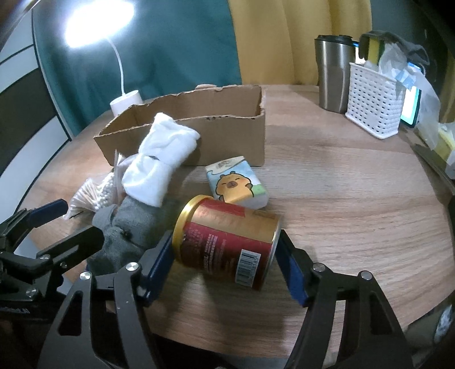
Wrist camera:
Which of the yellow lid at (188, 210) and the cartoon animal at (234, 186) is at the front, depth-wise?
The yellow lid, it seems.
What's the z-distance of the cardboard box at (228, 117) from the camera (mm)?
The cardboard box at (228, 117) sits about 162mm away.
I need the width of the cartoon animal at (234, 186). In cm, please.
Around 3.4cm, I'd say.
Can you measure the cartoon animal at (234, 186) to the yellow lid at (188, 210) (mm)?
Around 61mm.
